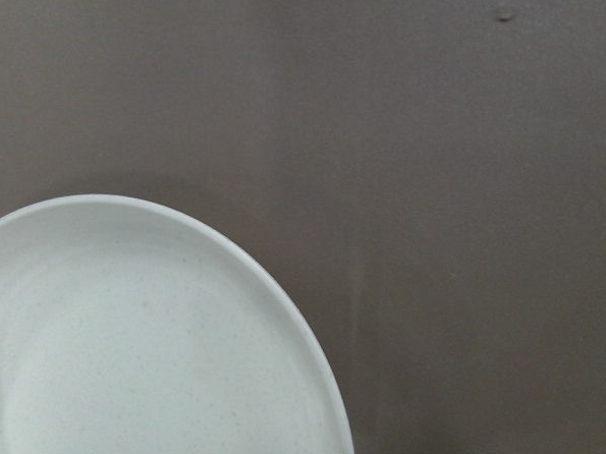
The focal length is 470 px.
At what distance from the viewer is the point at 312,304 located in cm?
19.6

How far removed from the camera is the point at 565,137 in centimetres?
17.4

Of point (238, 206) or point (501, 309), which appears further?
point (238, 206)

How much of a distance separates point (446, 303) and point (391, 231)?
1.40 inches

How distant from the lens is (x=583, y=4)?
0.564 ft

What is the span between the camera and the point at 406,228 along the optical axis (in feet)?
0.616

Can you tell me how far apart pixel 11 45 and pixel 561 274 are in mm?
275

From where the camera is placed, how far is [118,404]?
0.681 ft

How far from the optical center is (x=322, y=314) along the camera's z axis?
7.70 inches

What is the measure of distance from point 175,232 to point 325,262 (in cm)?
6.3

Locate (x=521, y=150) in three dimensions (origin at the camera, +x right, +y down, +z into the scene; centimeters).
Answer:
(8.3, -2.9, 17.8)

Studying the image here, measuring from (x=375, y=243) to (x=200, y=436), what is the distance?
109mm

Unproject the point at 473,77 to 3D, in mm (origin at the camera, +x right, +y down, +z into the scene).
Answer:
(66, -58, 181)

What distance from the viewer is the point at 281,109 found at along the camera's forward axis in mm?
200

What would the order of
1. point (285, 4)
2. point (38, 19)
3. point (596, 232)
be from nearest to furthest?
point (596, 232), point (285, 4), point (38, 19)

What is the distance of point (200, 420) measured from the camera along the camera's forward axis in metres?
0.197

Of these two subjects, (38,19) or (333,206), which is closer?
(333,206)

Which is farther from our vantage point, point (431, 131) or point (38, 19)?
point (38, 19)

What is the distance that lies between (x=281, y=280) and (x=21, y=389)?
13.5 centimetres

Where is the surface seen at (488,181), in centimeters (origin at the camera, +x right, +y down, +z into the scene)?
(7.2, -1.7, 18.1)

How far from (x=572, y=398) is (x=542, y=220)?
0.068m

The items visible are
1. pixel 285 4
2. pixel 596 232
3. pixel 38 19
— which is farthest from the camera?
pixel 38 19

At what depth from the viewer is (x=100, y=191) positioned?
0.732 feet
